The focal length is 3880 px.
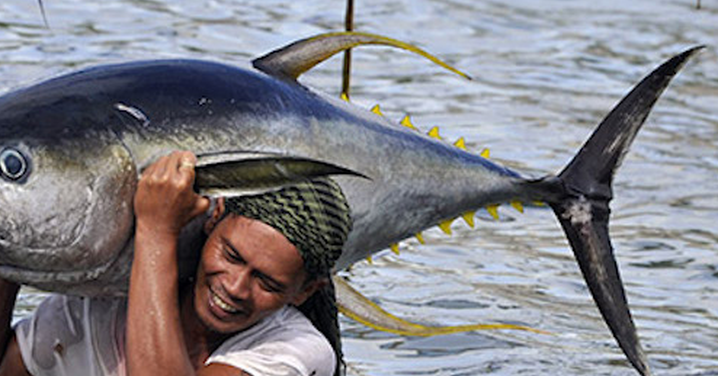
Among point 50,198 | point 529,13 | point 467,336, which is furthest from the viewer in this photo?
point 529,13

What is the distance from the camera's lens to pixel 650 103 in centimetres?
803

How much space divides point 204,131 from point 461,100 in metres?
13.0

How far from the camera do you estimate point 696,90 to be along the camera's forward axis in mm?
20975

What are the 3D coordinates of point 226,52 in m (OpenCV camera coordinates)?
(-0.73, -0.74, 21.32)

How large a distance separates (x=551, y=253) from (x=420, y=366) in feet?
9.63

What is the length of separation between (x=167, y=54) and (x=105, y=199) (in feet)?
46.8

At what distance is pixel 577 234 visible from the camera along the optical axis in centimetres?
806

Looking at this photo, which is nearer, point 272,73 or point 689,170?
point 272,73

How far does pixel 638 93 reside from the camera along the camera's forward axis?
8.03 meters

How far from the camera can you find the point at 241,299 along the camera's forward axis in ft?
22.1

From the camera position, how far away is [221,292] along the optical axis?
6742 mm

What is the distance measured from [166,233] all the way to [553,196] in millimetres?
1736

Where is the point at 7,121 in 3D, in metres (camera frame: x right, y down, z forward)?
(-0.57, -0.11, 6.27)

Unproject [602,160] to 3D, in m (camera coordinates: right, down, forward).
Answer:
(0.50, -0.06, 8.04)

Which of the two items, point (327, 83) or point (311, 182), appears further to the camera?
point (327, 83)

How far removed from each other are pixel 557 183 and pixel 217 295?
1.39m

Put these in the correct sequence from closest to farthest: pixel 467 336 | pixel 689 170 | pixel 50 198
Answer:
pixel 50 198 → pixel 467 336 → pixel 689 170

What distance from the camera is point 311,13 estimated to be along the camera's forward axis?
2415cm

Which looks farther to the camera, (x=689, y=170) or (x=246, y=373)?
(x=689, y=170)

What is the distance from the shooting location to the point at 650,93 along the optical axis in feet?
26.3

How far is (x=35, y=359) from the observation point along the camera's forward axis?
7405 mm

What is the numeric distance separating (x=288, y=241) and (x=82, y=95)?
1.49ft
